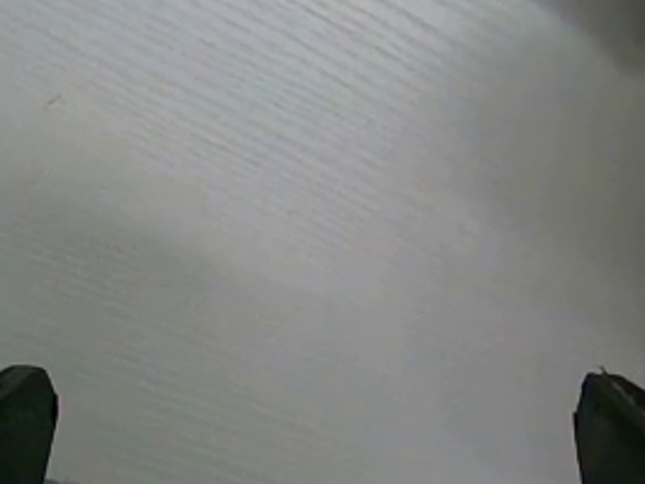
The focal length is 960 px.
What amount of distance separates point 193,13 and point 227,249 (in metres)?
0.08

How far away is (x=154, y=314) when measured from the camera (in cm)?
31.7

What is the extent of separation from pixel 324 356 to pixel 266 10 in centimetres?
11.8

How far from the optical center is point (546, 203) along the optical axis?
34.7 centimetres

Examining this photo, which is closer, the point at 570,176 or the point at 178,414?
the point at 178,414

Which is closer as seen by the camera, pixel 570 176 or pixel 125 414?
pixel 125 414

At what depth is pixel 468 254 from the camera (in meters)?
0.34

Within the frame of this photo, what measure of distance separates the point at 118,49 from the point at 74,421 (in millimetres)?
121

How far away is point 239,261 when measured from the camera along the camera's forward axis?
322 millimetres

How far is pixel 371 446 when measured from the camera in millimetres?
340

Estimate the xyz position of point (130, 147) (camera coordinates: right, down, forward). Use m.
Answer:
(-0.061, -0.030, 0.309)

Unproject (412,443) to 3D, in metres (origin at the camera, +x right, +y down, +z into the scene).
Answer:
(0.033, 0.073, 0.344)

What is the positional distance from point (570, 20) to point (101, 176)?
0.17 metres

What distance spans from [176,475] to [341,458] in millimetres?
58

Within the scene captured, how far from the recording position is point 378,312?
1.100 feet

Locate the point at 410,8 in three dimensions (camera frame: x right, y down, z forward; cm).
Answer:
(3.0, -7.9, 32.7)

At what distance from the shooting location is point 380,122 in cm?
32.9

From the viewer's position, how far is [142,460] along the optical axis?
0.32 meters

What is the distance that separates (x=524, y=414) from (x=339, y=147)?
0.12 metres

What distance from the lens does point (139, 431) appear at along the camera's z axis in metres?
0.32
